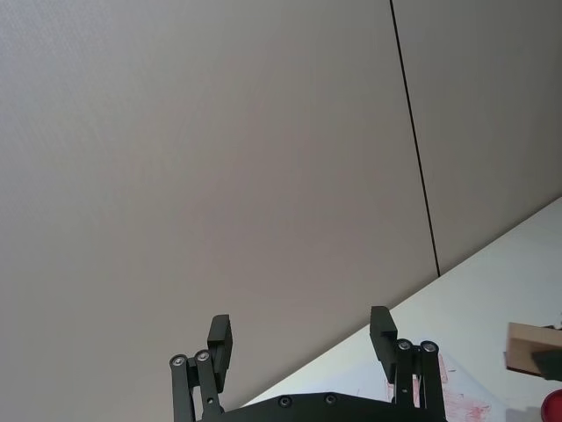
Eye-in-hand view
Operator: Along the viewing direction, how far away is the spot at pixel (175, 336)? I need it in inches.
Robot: 13.8 inches
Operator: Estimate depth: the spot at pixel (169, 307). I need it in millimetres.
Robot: 343 millimetres
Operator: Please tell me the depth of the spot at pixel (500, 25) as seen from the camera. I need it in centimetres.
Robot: 49.5 centimetres
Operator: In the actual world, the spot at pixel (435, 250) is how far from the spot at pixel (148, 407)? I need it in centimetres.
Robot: 41.6 centimetres
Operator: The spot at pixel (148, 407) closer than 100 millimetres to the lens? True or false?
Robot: False
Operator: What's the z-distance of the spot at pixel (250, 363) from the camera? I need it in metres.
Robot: 0.391 metres
